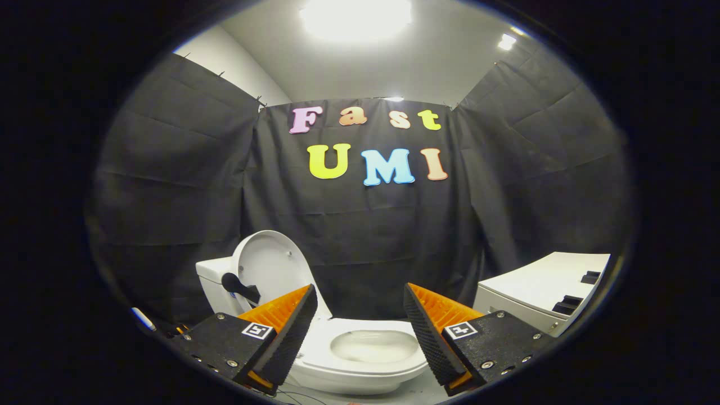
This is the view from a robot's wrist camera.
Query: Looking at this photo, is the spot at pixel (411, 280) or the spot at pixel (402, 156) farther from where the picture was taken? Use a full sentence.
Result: For the spot at pixel (411, 280) versus the spot at pixel (402, 156), the deeper object is the spot at pixel (402, 156).
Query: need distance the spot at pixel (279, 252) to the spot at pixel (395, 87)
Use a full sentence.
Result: The distance of the spot at pixel (279, 252) from the spot at pixel (395, 87) is about 285.5 centimeters.
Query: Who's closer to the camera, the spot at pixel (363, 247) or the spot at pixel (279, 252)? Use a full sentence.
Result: Checking the spot at pixel (363, 247) against the spot at pixel (279, 252), the one with less depth is the spot at pixel (279, 252).
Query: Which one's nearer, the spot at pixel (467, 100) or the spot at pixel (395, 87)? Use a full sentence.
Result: Between the spot at pixel (395, 87) and the spot at pixel (467, 100), the nearer to the camera turns out to be the spot at pixel (467, 100).
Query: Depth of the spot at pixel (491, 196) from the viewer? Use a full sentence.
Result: The spot at pixel (491, 196) appears at a camera distance of 104.8 centimeters.
